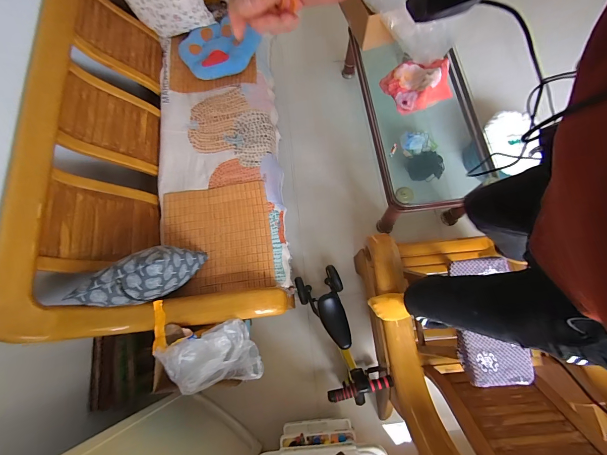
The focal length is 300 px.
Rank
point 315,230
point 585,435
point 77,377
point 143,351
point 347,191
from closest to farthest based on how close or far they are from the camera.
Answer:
1. point 585,435
2. point 77,377
3. point 143,351
4. point 315,230
5. point 347,191

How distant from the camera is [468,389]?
106.4 cm

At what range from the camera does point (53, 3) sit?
1.136 meters

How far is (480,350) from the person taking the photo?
872 mm

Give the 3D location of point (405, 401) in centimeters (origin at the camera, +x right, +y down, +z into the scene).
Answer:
(30.4, 52.2, 92.4)

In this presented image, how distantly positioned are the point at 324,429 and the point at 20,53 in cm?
236.2

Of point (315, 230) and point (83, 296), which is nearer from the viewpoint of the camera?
point (83, 296)

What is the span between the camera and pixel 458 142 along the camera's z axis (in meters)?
1.694

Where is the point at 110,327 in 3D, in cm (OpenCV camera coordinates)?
(-66.0, 34.2, 103.0)

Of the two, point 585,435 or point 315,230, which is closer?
point 585,435

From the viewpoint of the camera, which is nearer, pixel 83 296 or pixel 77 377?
pixel 83 296

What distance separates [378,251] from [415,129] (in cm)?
92.2

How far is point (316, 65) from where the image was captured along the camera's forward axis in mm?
1923

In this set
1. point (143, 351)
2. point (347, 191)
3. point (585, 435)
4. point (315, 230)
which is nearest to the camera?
point (585, 435)

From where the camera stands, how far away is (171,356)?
1.003 meters

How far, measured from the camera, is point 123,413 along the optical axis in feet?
3.949

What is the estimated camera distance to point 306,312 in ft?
5.252

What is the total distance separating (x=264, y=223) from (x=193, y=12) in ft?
3.628

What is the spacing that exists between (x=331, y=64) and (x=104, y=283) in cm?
179.2

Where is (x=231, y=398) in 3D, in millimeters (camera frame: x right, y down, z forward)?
(-334, 792, 1411)

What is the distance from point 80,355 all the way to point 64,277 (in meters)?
0.368

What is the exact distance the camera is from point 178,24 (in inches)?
59.37

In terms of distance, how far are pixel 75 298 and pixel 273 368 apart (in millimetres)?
927
